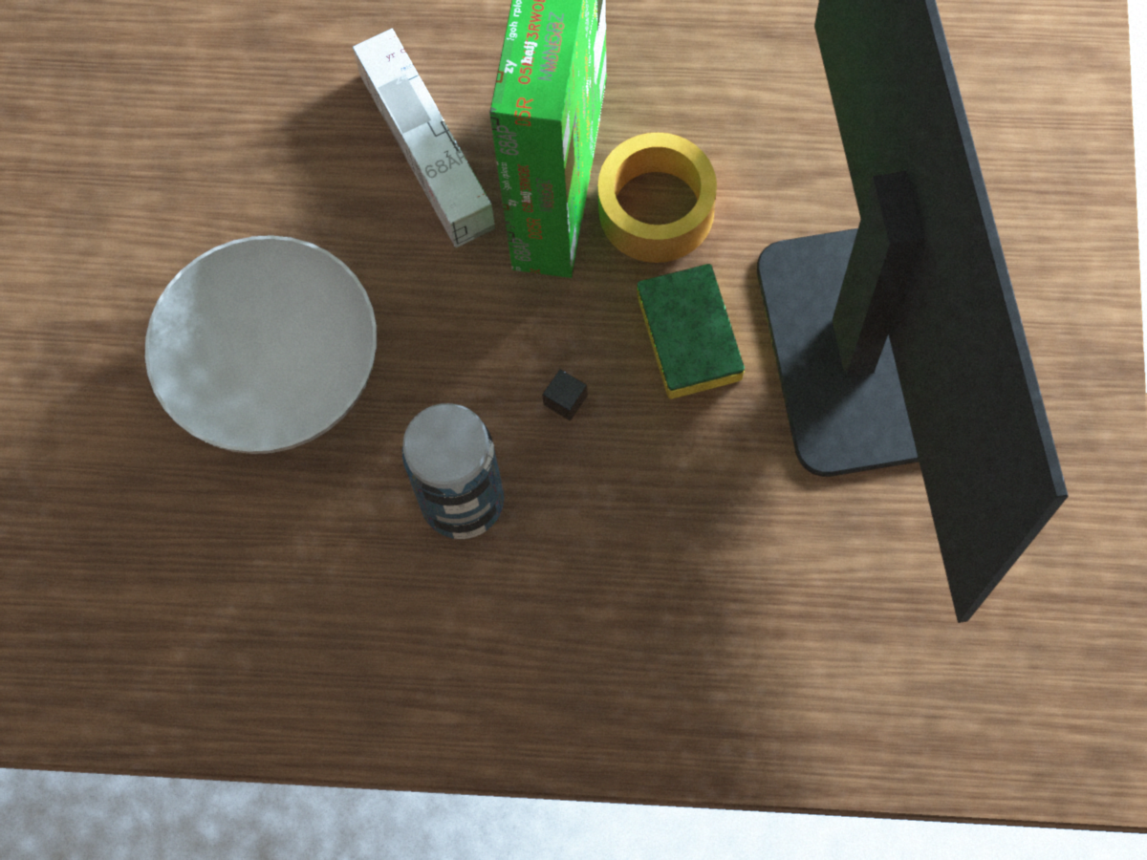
How far from the camera would you say the monitor located at <916, 298> is?
1.34 m
How far from the camera would you say the surface at <508, 51> is?
1.33 m
How far from the camera would you say the box located at <548, 126> is?
1.32 m
How far from the camera would you say the jar located at <453, 470> is?
1.37 m
